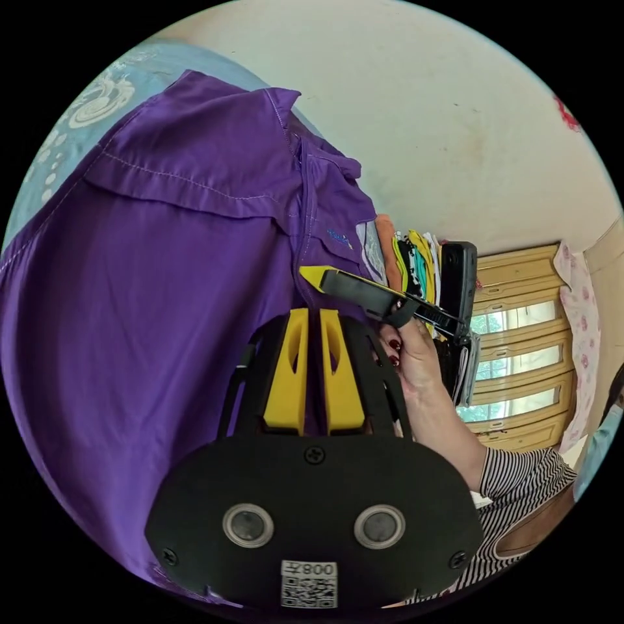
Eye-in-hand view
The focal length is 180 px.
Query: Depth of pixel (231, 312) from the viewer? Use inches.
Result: Approximately 4.1 inches.
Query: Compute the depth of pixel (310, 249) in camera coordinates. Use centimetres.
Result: I'd say 17.1 centimetres.
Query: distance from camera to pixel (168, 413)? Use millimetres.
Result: I'd say 66 millimetres.
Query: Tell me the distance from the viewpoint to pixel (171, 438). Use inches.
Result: I'd say 2.5 inches.
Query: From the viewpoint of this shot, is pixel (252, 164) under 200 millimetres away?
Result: yep
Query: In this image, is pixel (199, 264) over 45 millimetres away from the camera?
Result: yep
